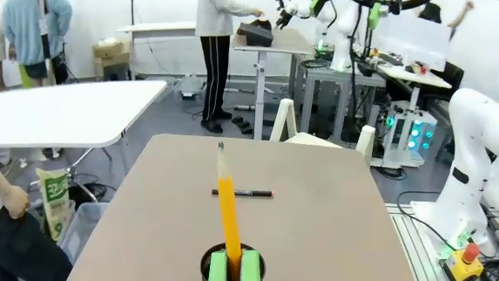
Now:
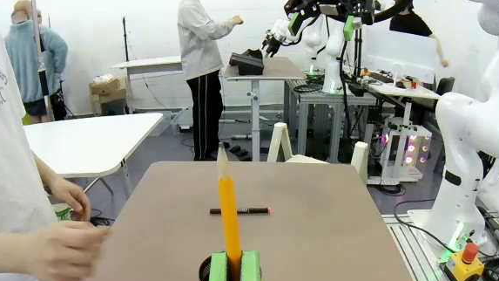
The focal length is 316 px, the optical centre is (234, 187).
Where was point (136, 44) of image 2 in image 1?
[142, 8]
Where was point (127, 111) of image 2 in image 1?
[129, 75]
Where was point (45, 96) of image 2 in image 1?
[47, 59]
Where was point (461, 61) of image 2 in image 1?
[472, 53]
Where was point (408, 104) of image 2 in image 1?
[416, 89]
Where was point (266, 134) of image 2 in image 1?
[270, 107]
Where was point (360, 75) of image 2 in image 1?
[369, 55]
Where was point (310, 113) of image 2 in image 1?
[316, 89]
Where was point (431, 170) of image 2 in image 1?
[433, 157]
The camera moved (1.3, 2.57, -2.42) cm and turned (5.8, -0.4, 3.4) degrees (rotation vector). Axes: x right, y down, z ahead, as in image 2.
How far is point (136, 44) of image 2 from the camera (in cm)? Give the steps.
Same point in image 1: (142, 8)
Lens distortion: too large to triangulate
Depth ≈ 391.9 cm
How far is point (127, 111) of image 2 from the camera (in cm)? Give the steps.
Same point in image 1: (129, 75)
Lens distortion: too large to triangulate
Depth ≈ 408.8 cm
